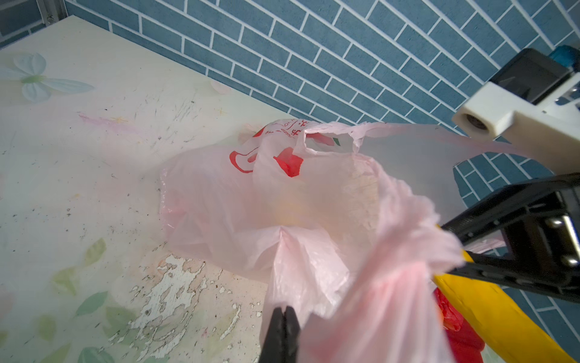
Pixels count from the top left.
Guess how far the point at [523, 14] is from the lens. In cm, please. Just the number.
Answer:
50.0
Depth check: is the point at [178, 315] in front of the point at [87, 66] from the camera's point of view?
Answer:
yes
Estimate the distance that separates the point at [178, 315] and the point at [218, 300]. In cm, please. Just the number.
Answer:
4.7
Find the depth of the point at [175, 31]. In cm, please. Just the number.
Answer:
49.3
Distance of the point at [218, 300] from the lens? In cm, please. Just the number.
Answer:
26.5
